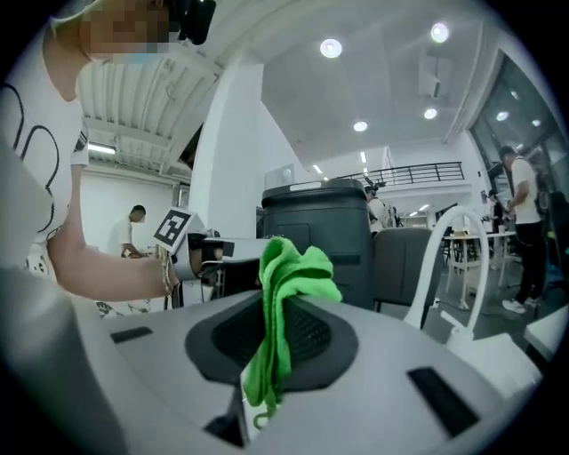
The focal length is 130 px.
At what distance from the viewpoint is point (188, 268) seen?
0.14 meters

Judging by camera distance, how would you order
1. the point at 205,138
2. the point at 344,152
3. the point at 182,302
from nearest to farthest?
the point at 182,302 < the point at 205,138 < the point at 344,152

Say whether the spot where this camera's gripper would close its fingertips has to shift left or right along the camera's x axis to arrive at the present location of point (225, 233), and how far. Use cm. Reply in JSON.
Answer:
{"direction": "left", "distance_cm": 18.9}

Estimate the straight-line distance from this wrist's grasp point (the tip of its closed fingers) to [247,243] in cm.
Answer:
7.3

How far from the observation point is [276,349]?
3.55 inches

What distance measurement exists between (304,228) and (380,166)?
20.150 ft

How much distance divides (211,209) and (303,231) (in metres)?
0.38

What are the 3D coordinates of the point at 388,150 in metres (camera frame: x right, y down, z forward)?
(4.377, -3.006, 4.003)

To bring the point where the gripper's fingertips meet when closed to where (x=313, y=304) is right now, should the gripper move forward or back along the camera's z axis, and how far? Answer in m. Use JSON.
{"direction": "back", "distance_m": 0.028}

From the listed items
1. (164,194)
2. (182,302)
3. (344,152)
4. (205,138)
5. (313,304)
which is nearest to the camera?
(313,304)

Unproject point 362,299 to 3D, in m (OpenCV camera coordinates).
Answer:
(0.351, 0.300, 0.461)

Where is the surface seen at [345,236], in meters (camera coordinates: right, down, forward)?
(0.273, 0.042, 0.505)

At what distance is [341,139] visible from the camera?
431.9cm

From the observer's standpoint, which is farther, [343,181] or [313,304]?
[343,181]

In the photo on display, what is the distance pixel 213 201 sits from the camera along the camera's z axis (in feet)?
1.49

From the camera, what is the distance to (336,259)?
1.659 ft

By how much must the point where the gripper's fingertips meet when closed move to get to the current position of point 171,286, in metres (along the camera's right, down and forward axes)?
(-0.148, 0.035, 0.049)

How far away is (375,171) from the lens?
14.289 ft

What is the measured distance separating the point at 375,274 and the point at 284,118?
5128mm

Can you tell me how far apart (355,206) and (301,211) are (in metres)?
0.23

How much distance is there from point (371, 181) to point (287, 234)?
5.54 meters

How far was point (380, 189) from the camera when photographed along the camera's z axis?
4175 mm

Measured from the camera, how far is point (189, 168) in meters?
2.42

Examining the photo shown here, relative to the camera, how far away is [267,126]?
2.30 metres

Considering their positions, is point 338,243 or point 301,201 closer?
point 338,243

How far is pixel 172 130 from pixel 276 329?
2.67 meters

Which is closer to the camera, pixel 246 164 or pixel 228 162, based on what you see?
pixel 228 162
